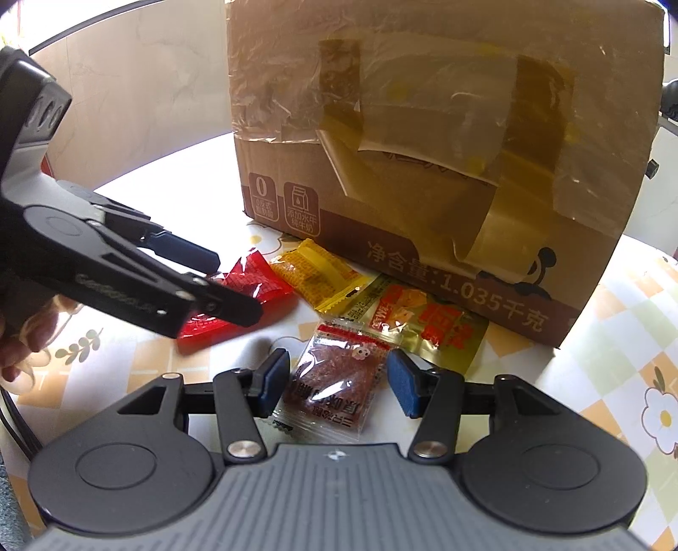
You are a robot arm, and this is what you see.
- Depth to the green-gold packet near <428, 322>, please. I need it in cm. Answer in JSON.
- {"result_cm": 18.6}
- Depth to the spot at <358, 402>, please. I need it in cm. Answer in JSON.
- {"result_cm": 14.6}
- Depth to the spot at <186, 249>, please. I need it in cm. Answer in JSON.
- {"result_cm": 20.7}
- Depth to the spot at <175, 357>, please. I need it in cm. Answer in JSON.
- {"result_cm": 17.2}
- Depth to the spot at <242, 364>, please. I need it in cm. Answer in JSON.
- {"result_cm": 17.1}
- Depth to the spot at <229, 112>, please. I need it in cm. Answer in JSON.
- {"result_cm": 100.2}
